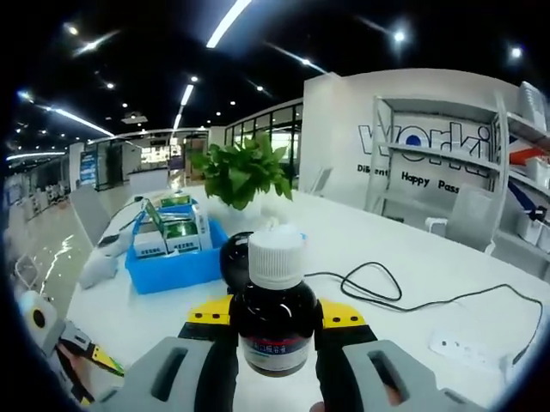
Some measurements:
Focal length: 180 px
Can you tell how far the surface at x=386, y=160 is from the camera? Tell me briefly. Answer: The surface at x=386, y=160 has a depth from the camera of 2.10 metres.
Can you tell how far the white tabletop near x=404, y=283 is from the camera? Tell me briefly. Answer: The white tabletop near x=404, y=283 has a depth from the camera of 0.32 metres.
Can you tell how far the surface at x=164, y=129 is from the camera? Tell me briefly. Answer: The surface at x=164, y=129 has a depth from the camera of 5.07 metres.
